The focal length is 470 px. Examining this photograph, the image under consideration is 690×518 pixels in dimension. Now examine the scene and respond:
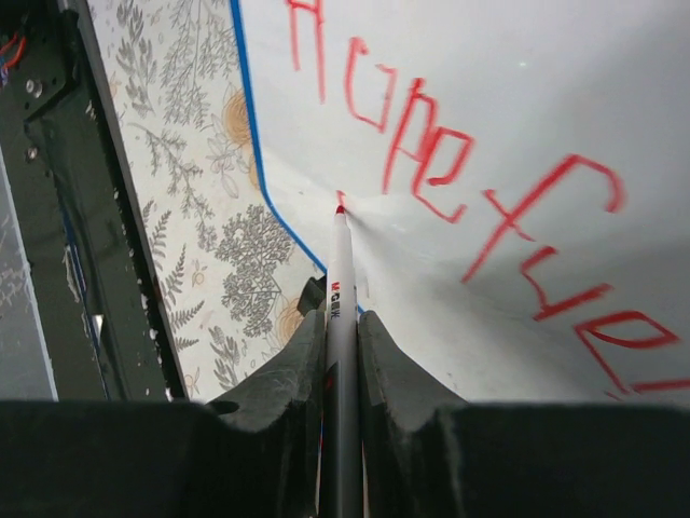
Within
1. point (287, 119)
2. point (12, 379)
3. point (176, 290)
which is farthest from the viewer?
point (12, 379)

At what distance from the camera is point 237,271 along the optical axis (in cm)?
31.3

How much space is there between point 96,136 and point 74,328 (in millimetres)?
157

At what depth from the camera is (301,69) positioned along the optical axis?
6.02 inches

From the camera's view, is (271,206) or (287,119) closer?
(287,119)

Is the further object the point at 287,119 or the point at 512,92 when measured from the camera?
the point at 287,119

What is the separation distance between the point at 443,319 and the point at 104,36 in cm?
36.7

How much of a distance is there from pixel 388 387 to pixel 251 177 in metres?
0.25

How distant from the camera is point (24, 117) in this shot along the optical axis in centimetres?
40.7

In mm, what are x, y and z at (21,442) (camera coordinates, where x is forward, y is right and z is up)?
(32, -23, -13)

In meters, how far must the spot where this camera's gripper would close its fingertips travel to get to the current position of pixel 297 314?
0.15

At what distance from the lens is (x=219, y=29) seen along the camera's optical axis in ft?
1.07

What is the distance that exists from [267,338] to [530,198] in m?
0.23

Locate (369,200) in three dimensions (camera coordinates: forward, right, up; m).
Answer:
(0.169, 0.009, 0.021)

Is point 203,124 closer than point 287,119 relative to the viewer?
No

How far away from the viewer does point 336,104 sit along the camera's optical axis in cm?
14.7

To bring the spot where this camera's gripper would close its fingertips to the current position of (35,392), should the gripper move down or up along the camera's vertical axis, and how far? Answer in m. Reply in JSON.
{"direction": "down", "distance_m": 0.096}

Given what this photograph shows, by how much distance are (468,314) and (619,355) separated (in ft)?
0.18

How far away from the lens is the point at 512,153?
102mm

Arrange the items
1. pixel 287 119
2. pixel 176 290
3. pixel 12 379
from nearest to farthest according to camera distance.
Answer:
pixel 287 119
pixel 176 290
pixel 12 379

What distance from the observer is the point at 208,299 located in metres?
0.32

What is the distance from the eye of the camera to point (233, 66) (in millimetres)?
319

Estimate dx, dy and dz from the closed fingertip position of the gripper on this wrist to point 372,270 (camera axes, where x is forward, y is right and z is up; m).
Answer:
(0.058, 0.013, 0.015)

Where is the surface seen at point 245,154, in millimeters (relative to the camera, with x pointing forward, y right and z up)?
(313, -67, 70)

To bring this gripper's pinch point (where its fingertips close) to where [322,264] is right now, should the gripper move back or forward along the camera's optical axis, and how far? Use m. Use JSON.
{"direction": "forward", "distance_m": 0.109}

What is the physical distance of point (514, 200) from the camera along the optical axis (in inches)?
4.33

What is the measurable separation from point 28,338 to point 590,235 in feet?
1.50
